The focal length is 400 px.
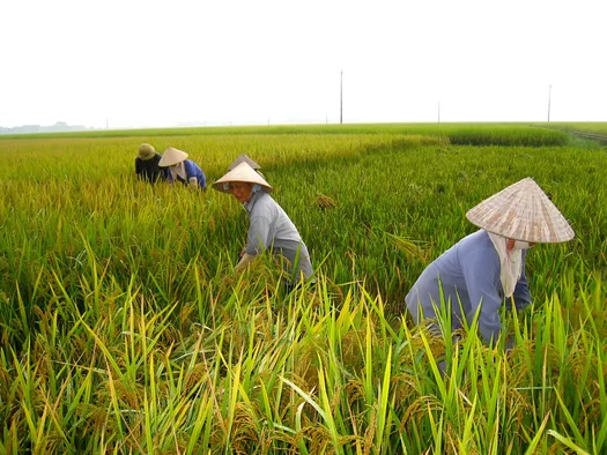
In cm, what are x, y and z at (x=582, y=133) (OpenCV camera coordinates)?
(1811, -612, 2537)

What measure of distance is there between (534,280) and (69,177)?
5231mm

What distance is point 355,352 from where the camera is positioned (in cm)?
133

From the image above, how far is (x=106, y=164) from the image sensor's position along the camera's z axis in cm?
642

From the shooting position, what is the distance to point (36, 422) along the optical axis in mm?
1137

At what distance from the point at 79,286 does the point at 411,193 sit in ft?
11.3

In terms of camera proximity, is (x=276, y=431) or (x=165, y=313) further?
(x=165, y=313)

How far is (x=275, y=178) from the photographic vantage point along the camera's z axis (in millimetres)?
5795

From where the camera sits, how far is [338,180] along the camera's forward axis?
5.26m

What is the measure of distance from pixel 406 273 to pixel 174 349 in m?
1.42

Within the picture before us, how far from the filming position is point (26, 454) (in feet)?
3.56

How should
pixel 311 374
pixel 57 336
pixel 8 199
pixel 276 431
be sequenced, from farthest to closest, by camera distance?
pixel 8 199
pixel 57 336
pixel 311 374
pixel 276 431

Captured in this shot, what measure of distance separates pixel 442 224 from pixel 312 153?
538cm

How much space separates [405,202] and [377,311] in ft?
9.35

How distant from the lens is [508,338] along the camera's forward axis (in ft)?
5.37

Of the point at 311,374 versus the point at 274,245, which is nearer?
the point at 311,374

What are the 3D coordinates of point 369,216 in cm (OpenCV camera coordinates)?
(61, -10, 370)

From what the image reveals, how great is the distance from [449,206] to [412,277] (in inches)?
60.9

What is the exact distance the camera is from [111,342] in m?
1.45

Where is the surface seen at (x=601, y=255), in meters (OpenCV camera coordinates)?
(1.91, 0.18, 2.51)

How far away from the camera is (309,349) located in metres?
1.24

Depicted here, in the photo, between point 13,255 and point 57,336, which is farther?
point 13,255

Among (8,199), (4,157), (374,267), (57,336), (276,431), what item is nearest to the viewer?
(276,431)
